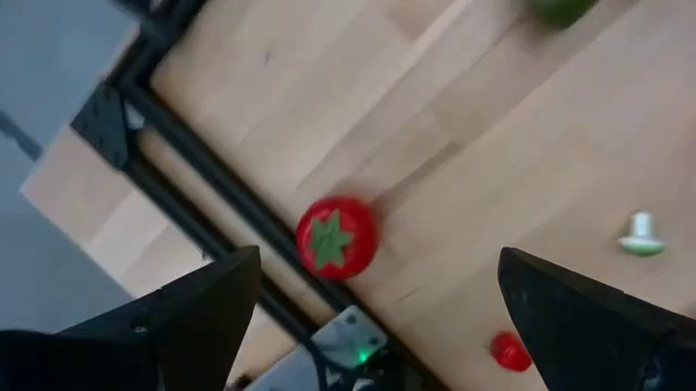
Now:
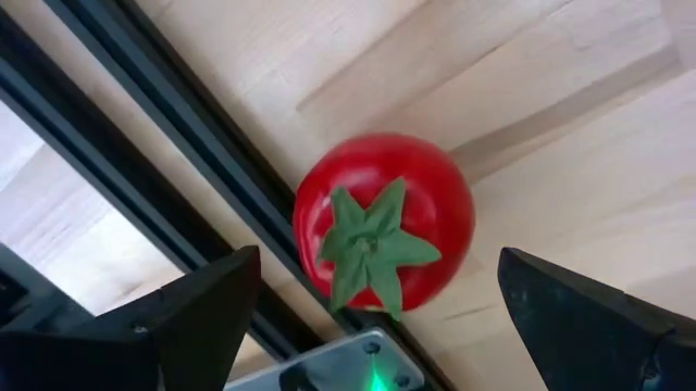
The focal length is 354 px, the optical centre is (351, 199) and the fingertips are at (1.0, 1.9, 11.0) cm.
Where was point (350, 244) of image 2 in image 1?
[321, 241]
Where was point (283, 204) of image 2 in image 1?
[291, 237]
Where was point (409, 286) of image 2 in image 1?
[348, 256]
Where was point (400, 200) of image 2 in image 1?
[338, 218]
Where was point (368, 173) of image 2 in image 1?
[325, 211]
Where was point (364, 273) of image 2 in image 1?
[328, 253]
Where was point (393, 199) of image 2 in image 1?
[335, 218]
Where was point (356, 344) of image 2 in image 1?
[342, 318]
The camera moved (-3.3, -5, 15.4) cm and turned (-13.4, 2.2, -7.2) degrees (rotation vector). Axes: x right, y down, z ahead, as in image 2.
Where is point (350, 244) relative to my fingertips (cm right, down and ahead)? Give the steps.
In image 1: (321, 241)
Lens distortion: small
With the camera's turn undone = (321, 241) rotated by (13.4, -2.2, 7.2) degrees = (307, 153)
Disparity in y = 153 - 244 = -91 px
Pixels from centre = 153 - 199 = -46 px
Depth = (focal length · move down - pixels from centre · move ahead) / disparity = (354 · (-5) - (-46) · 15.4) / (-91) = (-1770 - (-708.4)) / (-91) = -1061.6 / (-91) = 11.7 cm
Right of the camera = (x - centre x) · depth / focal length = (350 - 351) · 11.7 / 354 = 0.0 cm
Down from the camera = (y - centre y) · depth / focal length = (244 - 199) · 11.7 / 354 = 1.5 cm
Offset = (right, down, depth) - fingertips = (0.0, 1.5, 11.7) - (1.0, 1.9, 11.0) = (-1.0, -0.4, 0.7) cm
Between the fingers? maybe
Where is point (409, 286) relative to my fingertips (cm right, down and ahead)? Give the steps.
In image 1: (348, 256)
Lens distortion: small
With the camera's turn undone = (348, 256) rotated by (13.4, -2.2, 7.2) degrees = (333, 171)
Disparity in y = 171 - 286 = -115 px
Pixels from centre = 171 - 199 = -28 px
Depth = (focal length · move down - pixels from centre · move ahead) / disparity = (354 · (-5) - (-28) · 15.4) / (-115) = (-1770 - (-431.2)) / (-115) = -1338.8 / (-115) = 11.6 cm
Right of the camera = (x - centre x) · depth / focal length = (409 - 351) · 11.6 / 354 = 1.9 cm
Down from the camera = (y - centre y) · depth / focal length = (286 - 199) · 11.6 / 354 = 2.9 cm
Offset = (right, down, depth) - fingertips = (1.9, 2.9, 11.6) - (1.0, 1.9, 11.0) = (0.9, 1.0, 0.6) cm
Between the fingers? maybe
